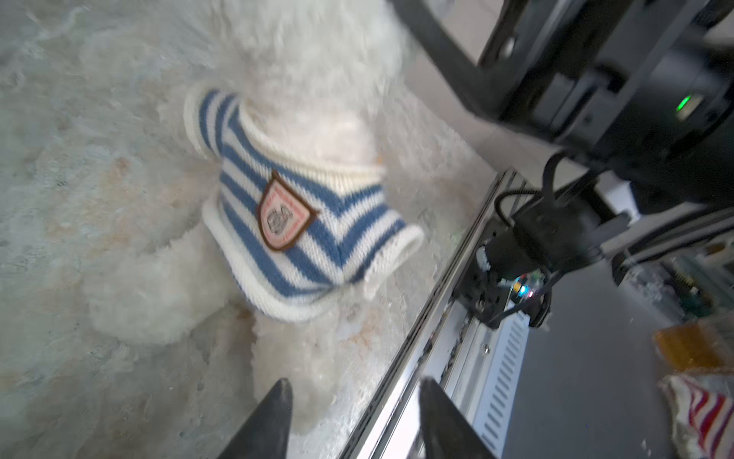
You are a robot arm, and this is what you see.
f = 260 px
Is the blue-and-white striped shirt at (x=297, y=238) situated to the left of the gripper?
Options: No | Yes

Yes

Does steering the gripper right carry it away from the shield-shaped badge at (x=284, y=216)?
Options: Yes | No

Yes

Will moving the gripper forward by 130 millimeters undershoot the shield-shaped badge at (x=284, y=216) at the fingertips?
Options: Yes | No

No

